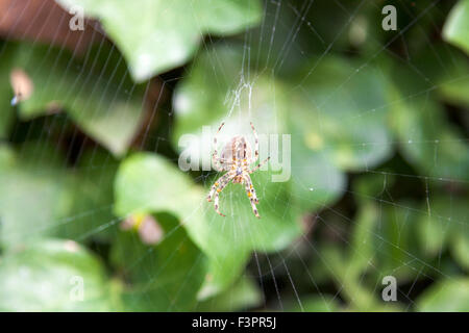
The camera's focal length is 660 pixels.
Point (379, 264) and the spider at (236, 168) are 58 mm apart.
Of the pair the spider at (236, 168) and point (392, 186), the one farther out is the spider at (236, 168).
The picture puts point (164, 226) at a depth of 169 mm.
The distance from the camera to point (406, 86) is 177 mm.
The camera sees point (379, 264) at a depth of 182 mm.
